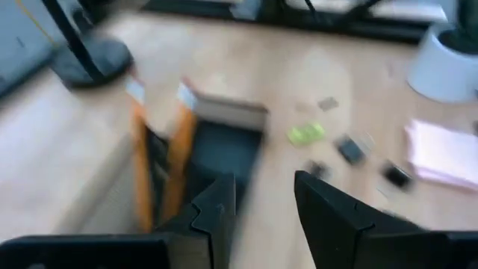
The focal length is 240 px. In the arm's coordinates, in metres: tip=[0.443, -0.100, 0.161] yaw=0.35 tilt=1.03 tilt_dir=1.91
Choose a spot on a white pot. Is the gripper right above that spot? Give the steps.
White pot: pixel (444, 71)
Going straight down, the gripper lands at: (248, 262)
Error right in the picture ~ 0.269 m
Error up in the picture ~ 0.222 m
Picture right, in the arm's axes = (cos(yaw), sin(yaw)) = (cos(0.35), sin(0.35)) = (0.939, 0.343)
Picture up, in the arm's axes = (-sin(yaw), cos(yaw)) = (-0.343, 0.939)
Move = error right * picture right + error up * picture up = 0.269 * (0.939, 0.343) + 0.222 * (-0.343, 0.939) = (0.176, 0.301) m
Goal = tip + move = (0.443, -0.100) + (0.176, 0.301) = (0.619, 0.201) m
Length of the move = sqrt(0.176**2 + 0.301**2) = 0.349 m
Lined up (within 0.02 m)? 0.349 >= 0.02, so no
